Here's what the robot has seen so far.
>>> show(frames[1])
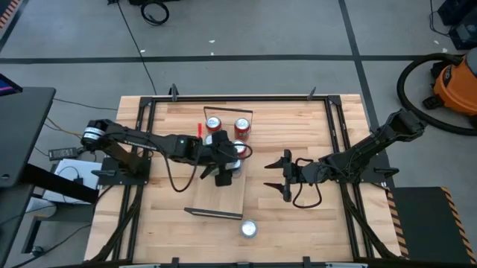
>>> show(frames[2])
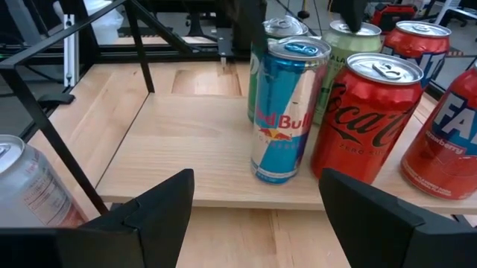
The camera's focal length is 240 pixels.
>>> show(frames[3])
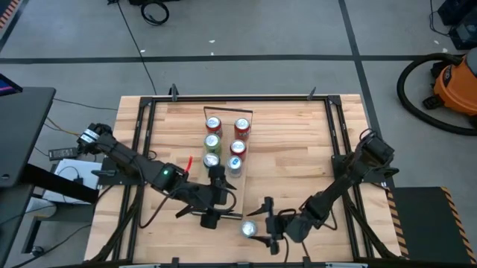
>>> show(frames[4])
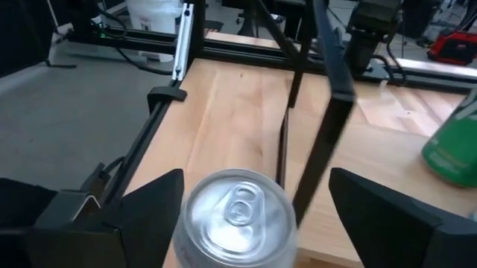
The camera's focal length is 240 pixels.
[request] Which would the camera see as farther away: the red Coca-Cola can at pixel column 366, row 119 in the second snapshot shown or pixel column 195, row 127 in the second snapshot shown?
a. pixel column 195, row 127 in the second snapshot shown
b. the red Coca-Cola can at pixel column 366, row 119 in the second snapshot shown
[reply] a
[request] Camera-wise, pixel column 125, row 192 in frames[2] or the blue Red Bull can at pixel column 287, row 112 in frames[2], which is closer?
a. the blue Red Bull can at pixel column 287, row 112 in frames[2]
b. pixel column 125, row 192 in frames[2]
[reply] a
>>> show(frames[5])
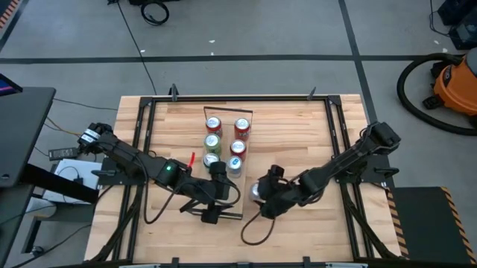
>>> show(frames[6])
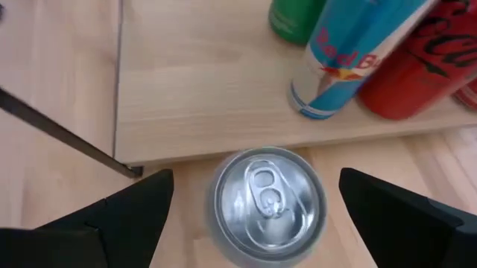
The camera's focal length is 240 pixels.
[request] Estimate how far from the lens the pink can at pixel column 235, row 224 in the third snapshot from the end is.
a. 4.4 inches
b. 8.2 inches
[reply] a
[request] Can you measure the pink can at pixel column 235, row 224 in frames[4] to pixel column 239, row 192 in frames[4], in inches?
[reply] 0.8 inches
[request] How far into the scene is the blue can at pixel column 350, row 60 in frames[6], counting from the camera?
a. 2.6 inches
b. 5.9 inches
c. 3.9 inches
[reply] b
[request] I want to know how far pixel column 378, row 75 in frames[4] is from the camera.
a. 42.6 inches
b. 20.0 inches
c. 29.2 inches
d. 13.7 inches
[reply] b
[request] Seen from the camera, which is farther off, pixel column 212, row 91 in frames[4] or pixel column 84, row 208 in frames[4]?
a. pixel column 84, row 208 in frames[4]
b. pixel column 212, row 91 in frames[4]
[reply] b
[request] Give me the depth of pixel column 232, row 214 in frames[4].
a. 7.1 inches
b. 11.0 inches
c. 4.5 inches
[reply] c
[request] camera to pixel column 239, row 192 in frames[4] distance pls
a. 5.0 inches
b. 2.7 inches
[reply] a
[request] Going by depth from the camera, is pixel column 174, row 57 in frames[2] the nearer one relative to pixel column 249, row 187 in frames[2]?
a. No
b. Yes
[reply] a
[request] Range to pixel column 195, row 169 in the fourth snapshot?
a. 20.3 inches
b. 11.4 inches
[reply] b
